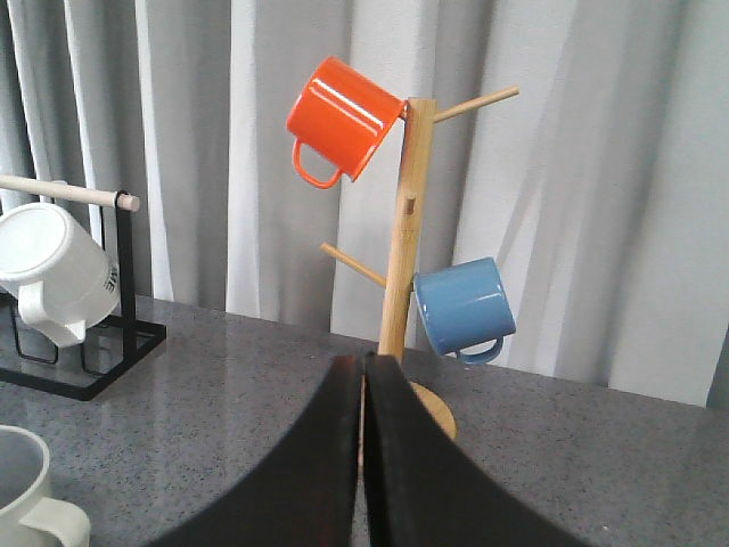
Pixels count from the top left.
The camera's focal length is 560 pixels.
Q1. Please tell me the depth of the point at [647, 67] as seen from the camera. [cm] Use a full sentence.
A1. The point at [647, 67] sits 50.3 cm from the camera.

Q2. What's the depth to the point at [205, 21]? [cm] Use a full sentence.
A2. The camera is separated from the point at [205, 21] by 61.3 cm.

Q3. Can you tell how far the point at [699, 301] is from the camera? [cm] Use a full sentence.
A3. The point at [699, 301] has a depth from the camera of 53.8 cm.

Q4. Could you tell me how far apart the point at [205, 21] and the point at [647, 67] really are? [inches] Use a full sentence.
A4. A straight line from the point at [205, 21] to the point at [647, 67] would be 17.7 in long.

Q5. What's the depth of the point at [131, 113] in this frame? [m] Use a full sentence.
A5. Relative to the camera, the point at [131, 113] sits at a depth of 0.676 m.

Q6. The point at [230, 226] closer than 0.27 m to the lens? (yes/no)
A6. No

